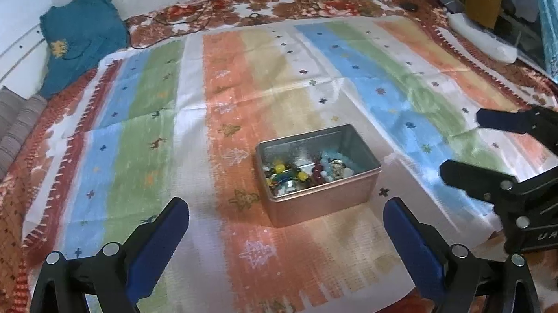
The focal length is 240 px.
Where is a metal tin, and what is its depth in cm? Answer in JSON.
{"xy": [311, 203], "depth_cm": 27.0}
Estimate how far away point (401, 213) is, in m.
0.090
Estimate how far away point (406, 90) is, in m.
0.509
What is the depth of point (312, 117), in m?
0.446
